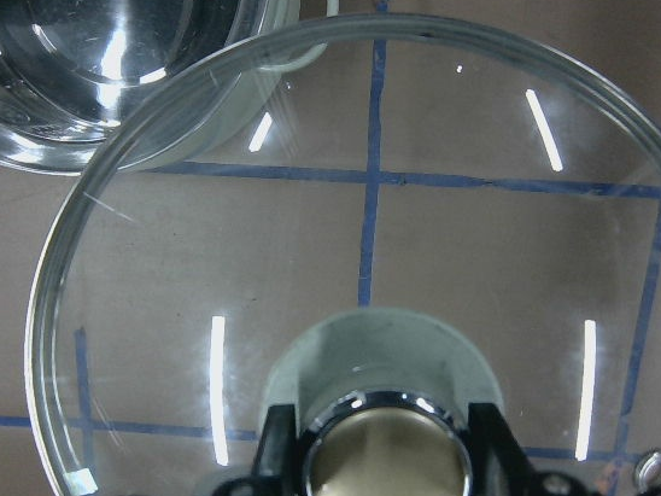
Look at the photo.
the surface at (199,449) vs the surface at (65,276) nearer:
the surface at (65,276)
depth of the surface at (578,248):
45.7 centimetres
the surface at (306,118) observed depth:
44.2 centimetres
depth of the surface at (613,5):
41.2 centimetres
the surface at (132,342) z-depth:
48.7 centimetres
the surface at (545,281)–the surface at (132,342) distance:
35.4 centimetres
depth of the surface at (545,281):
46.5 centimetres
